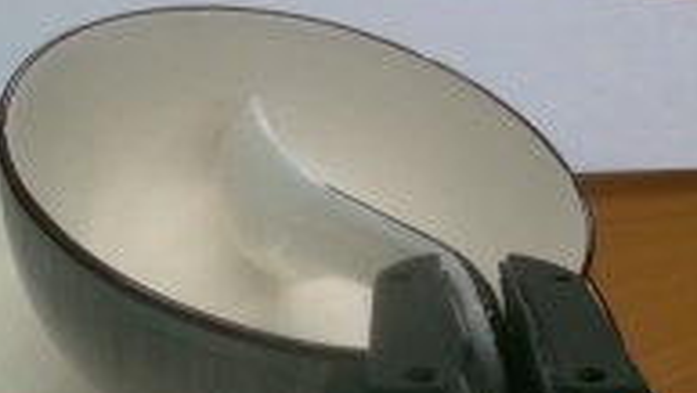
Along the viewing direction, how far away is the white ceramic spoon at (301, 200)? 6.6 inches
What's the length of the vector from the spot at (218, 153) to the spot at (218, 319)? 3.4 inches
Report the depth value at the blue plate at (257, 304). Not found
